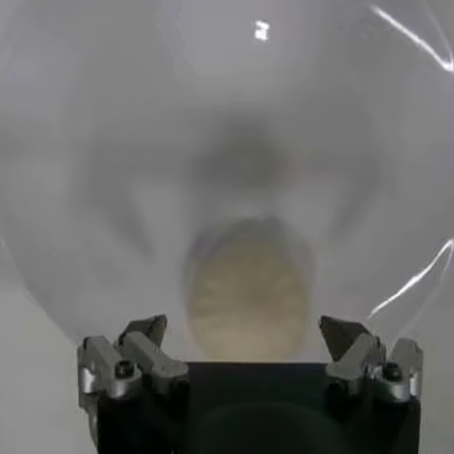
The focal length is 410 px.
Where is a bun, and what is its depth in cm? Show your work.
Location: (248, 295)
Opposite edges: (188, 291), (309, 291)
Size in the image = 309 - 188 = 121 px
Real size ~ 8.6 cm
Depth = focal length * real size / size in the image = 410 * 8.6 / 121 = 29.1 cm
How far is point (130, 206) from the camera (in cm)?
27.0
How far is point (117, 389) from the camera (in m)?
0.140
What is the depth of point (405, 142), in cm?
29.2
